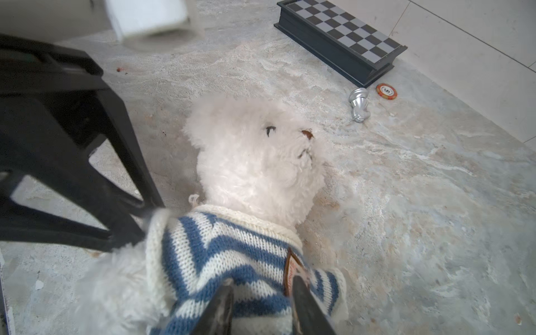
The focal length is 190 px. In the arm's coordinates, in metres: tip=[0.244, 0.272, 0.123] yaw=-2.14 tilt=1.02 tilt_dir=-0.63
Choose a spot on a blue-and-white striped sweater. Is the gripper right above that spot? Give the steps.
Blue-and-white striped sweater: pixel (208, 255)
Where the gripper would land: (255, 288)
Error right in the image ≈ -0.025 m
Error up in the image ≈ 0.015 m
Image right, in the arm's axes = (cos(yaw), sin(yaw)) = (cos(-2.14), sin(-2.14)) = (-0.539, -0.842)
Image up, in the arm's axes = (-sin(yaw), cos(yaw)) = (0.842, -0.539)
Move = error right · image right + error up · image up = -0.025 · (-0.539, -0.842) + 0.015 · (0.842, -0.539) = (0.026, 0.013) m
New position = tip + move = (0.244, 0.272) + (0.026, 0.013) = (0.270, 0.285) m
Length of the move = √(0.026² + 0.013²) = 0.029 m
Lined up (within 0.02 m)? 0.029 ≥ 0.02, so no
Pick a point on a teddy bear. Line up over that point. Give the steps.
Teddy bear: pixel (255, 162)
Where the gripper would land: (255, 288)
Error right in the image ≈ 0.000 m
Error up in the image ≈ 0.080 m
Image right, in the arm's axes = (cos(yaw), sin(yaw)) = (cos(-2.14), sin(-2.14)) = (-0.539, -0.842)
Image up, in the arm's axes = (-sin(yaw), cos(yaw)) = (0.842, -0.539)
Move = error right · image right + error up · image up = 0.000 · (-0.539, -0.842) + 0.080 · (0.842, -0.539) = (0.067, -0.043) m
New position = tip + move = (0.244, 0.272) + (0.067, -0.043) = (0.311, 0.229) m
Length of the move = √(0.067² + (-0.043)²) = 0.080 m
Lined up before moving (within 0.02 m)? 0.080 ≥ 0.02, so no
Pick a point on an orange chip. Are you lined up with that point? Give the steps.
Orange chip: pixel (387, 91)
Where the gripper would land: (255, 288)
Error right in the image ≈ 0.260 m
Error up in the image ≈ 0.316 m
Image right, in the arm's axes = (cos(yaw), sin(yaw)) = (cos(-2.14), sin(-2.14)) = (-0.539, -0.842)
Image up, in the arm's axes = (-sin(yaw), cos(yaw)) = (0.842, -0.539)
Move = error right · image right + error up · image up = 0.260 · (-0.539, -0.842) + 0.316 · (0.842, -0.539) = (0.126, -0.389) m
New position = tip + move = (0.244, 0.272) + (0.126, -0.389) = (0.370, -0.117) m
Length of the move = √(0.126² + (-0.389)²) = 0.409 m
Lined up (within 0.02 m)? 0.409 ≥ 0.02, so no
